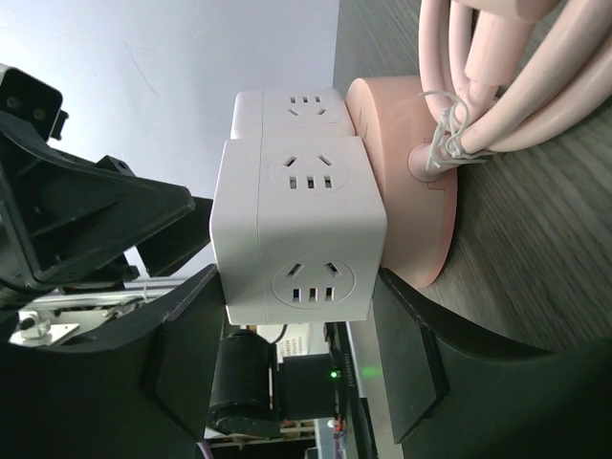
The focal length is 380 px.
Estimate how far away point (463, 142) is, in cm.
10.6
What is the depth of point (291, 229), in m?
0.12
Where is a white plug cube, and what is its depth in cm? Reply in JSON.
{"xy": [298, 219], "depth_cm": 12.2}
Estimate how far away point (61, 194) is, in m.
0.19
